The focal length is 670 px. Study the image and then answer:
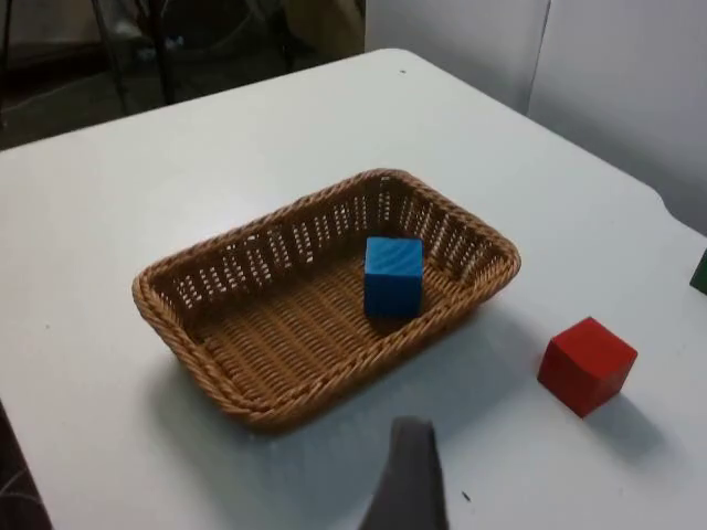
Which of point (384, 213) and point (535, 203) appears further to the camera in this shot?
point (535, 203)

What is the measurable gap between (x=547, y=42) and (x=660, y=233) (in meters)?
0.327

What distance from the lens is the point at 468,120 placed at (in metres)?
0.907

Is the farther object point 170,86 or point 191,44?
point 191,44

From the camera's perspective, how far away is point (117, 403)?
54.1cm

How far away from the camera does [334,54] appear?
2082 millimetres

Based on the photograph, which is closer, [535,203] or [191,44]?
[535,203]

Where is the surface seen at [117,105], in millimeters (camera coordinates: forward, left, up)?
(2455, 848, 648)

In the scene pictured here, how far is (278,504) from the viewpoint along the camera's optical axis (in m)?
0.479

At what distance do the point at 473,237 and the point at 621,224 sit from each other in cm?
22.1

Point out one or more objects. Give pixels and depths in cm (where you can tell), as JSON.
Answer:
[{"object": "basket", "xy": [220, 364]}, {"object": "blue cube", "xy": [393, 276], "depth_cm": 57.1}]

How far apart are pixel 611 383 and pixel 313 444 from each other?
0.785 ft

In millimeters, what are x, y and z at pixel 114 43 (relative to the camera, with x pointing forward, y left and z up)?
(2631, 921, 934)

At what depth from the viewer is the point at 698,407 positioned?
0.558 meters

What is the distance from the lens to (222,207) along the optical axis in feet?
2.434

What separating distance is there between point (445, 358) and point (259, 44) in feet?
8.462

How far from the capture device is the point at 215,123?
0.879 m

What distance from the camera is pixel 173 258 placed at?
1.889 feet
